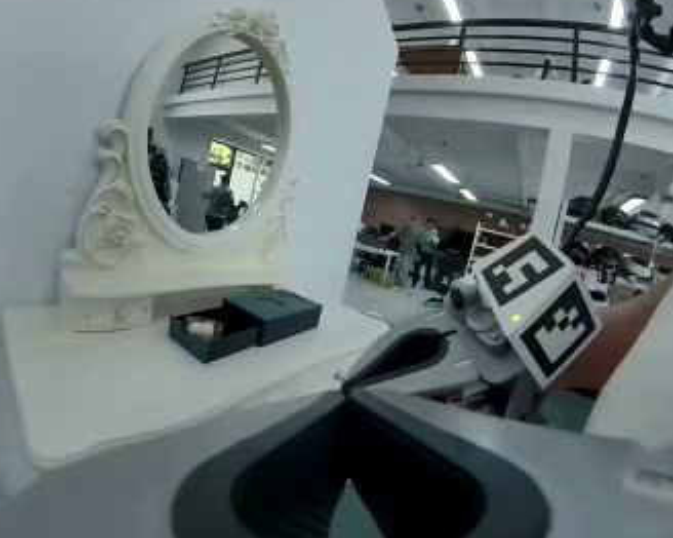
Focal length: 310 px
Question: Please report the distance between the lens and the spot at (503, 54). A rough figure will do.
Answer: About 317cm.

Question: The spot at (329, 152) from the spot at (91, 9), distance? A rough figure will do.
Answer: About 104cm.

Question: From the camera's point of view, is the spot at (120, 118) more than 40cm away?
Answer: Yes.

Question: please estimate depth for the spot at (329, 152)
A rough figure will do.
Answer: About 134cm.

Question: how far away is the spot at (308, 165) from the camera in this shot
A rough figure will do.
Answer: About 125cm.

